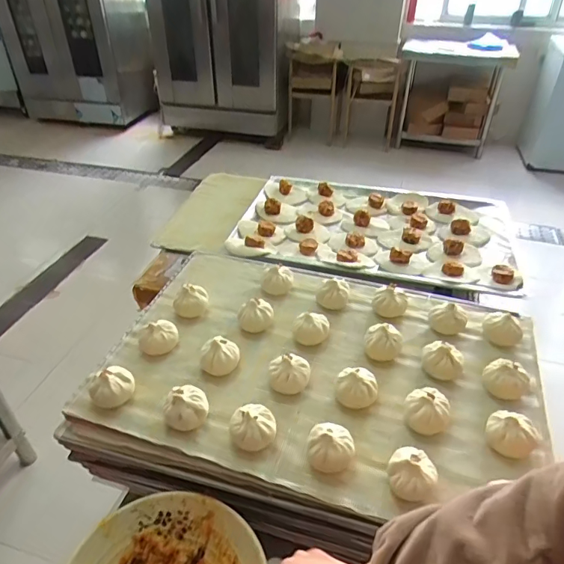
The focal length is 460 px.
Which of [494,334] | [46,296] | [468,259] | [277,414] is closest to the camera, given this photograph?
[277,414]

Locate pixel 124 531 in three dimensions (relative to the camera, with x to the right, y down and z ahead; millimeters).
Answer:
(-185, 294, 536)

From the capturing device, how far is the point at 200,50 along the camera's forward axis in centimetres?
241.8

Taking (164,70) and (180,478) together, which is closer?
(180,478)

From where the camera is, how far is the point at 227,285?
78.7 cm

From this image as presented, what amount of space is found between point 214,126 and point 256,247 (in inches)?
84.84

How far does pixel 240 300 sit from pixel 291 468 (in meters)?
0.300

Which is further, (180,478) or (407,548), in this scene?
(180,478)

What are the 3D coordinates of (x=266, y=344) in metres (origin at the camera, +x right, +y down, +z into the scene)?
(-0.023, 0.094, 0.682)

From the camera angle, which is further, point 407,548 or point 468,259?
point 468,259

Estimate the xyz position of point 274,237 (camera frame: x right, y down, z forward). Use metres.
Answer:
(-0.015, -0.093, 0.947)

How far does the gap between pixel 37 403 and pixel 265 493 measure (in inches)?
61.51

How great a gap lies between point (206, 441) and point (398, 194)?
789mm

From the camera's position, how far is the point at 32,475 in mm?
1407

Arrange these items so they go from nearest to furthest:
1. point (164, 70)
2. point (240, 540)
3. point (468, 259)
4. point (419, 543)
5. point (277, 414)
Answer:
point (419, 543)
point (240, 540)
point (277, 414)
point (468, 259)
point (164, 70)

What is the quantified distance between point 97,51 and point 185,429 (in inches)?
101.57

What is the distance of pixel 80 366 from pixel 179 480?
154.9 centimetres

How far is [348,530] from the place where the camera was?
53.0 centimetres

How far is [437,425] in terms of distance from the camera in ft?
1.804

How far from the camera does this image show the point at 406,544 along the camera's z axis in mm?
356

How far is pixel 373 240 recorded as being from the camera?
37.73 inches

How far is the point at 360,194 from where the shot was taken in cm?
110.9

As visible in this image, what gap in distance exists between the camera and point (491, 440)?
54.8cm
